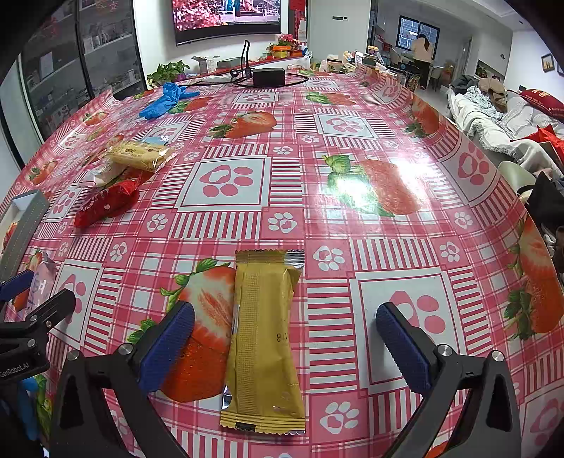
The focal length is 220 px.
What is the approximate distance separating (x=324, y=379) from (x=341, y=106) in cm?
34.7

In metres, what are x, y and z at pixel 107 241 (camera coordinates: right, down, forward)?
(-0.147, 0.001, 0.136)

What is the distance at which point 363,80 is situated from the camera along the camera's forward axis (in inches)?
14.54

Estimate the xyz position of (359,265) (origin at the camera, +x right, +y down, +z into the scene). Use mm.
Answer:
(46, 15, 127)

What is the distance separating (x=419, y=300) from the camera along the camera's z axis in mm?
111

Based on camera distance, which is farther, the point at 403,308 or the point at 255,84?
the point at 255,84

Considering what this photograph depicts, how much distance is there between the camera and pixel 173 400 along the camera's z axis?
79 mm

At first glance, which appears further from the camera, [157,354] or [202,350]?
[202,350]

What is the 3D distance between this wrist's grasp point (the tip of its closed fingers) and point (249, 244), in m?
0.04

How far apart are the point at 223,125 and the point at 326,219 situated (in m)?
0.19

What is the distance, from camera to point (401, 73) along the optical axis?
33.38 inches

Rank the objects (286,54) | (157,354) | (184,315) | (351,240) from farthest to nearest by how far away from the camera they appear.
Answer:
(286,54) > (351,240) > (184,315) > (157,354)

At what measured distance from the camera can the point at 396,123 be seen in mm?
241

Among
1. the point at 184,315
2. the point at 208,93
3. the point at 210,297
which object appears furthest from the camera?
the point at 208,93

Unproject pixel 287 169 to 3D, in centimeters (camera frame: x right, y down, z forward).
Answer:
(0.3, -6.1, 18.0)

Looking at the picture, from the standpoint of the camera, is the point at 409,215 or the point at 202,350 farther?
the point at 409,215

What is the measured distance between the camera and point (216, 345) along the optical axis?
0.328ft

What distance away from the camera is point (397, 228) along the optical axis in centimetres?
14.3

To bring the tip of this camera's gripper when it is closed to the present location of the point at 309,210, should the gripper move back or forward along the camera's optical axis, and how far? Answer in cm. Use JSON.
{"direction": "forward", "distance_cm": 2.4}

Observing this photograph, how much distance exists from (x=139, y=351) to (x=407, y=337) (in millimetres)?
106

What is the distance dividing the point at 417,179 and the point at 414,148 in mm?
59

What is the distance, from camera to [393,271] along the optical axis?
0.406 ft

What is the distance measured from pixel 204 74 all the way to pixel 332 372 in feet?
8.05

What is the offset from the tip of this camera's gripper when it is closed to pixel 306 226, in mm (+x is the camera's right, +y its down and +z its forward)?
(13, -46, 15)

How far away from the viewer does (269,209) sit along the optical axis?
15.4cm

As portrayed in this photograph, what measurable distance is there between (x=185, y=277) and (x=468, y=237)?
0.21m

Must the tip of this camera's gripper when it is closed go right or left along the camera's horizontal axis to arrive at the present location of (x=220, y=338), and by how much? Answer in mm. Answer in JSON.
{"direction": "left", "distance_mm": 35}
